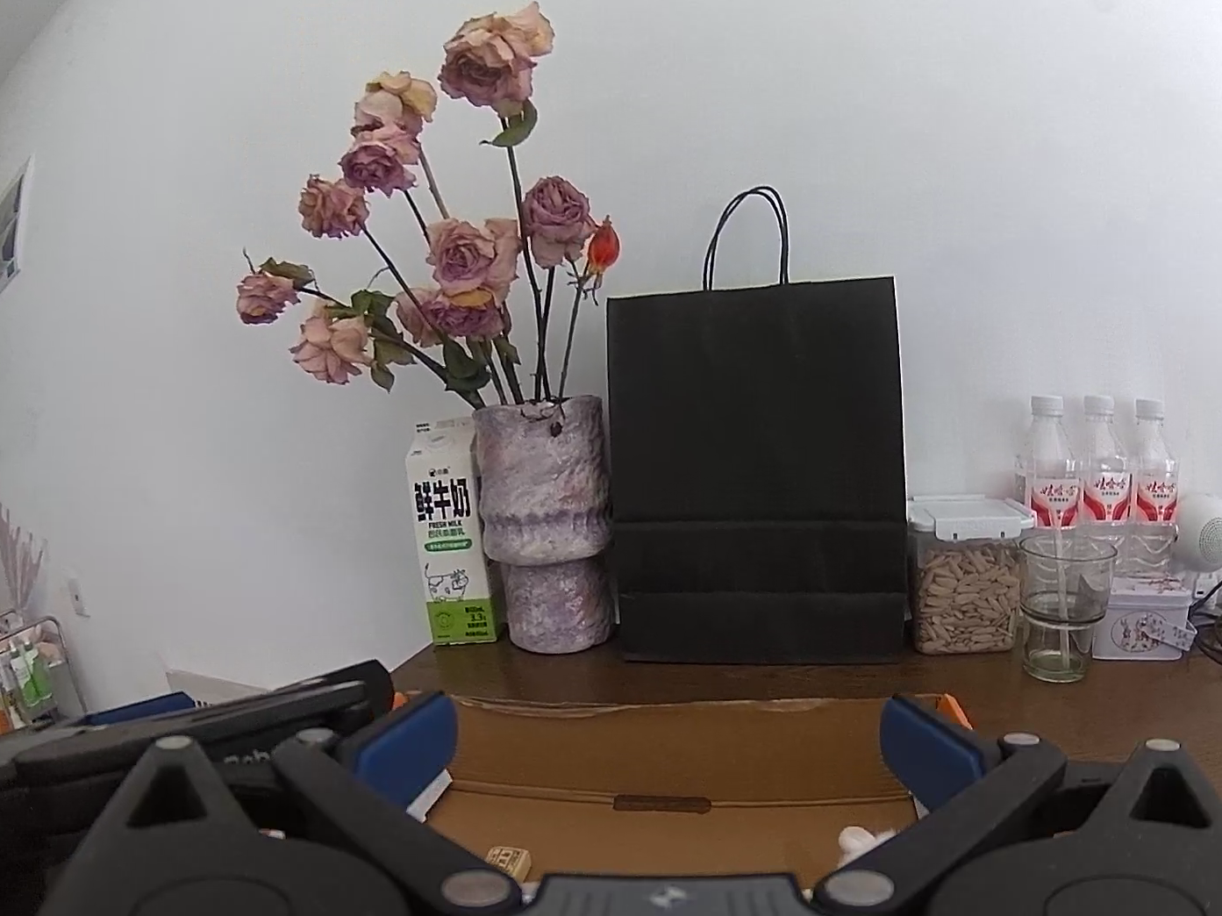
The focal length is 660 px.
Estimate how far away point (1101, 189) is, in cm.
49.3
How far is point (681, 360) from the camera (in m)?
0.545
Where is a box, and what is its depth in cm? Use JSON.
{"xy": [1144, 607], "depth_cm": 46.1}
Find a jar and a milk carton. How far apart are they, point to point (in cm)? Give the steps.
Jar: pixel (964, 540), depth: about 50.9 cm
Milk carton: pixel (461, 596), depth: about 65.2 cm
Difference in the image plane: about 46.6 cm
Depth difference = 65.2 - 50.9 = 14.3 cm
Distance = sqrt(difference in the image plane^2 + depth difference^2) = sqrt(46.6^2 + 14.3^2) = 48.7 cm
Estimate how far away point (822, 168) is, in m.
0.560
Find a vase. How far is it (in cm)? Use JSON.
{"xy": [545, 484], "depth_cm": 57.7}
